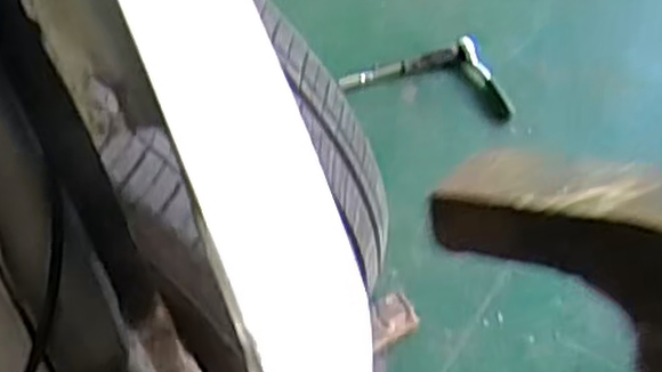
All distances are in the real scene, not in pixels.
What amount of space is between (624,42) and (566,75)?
10.7 cm

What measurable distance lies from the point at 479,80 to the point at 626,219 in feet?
3.582

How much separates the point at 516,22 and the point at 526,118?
15.8cm

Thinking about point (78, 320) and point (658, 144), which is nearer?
point (78, 320)

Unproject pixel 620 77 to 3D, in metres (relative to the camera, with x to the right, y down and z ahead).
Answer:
(0.437, -0.165, 1.262)

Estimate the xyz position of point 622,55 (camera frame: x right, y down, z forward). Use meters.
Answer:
(0.446, -0.200, 1.277)

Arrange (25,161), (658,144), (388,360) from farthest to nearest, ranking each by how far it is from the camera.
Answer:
(658,144), (388,360), (25,161)

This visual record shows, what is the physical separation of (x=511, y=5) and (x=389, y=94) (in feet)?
0.834

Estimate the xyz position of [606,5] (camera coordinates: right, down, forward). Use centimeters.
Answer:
(42.6, -28.0, 129.1)

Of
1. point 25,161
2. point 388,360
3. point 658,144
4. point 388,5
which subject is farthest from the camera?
point 388,5

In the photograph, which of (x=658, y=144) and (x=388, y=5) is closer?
(x=658, y=144)

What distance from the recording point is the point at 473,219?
159 millimetres

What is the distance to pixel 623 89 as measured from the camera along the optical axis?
1.253 meters

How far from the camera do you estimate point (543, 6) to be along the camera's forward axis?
1.299 meters

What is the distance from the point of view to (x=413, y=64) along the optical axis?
1.223 meters

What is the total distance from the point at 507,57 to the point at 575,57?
106mm

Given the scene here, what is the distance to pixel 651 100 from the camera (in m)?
1.239

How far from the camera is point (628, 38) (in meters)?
1.278

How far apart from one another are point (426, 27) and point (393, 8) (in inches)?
2.35

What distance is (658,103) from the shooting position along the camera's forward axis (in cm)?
123.7

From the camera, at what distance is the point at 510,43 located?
4.219 ft

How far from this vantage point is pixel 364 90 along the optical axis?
1.225 metres

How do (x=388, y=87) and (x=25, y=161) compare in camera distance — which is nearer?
(x=25, y=161)
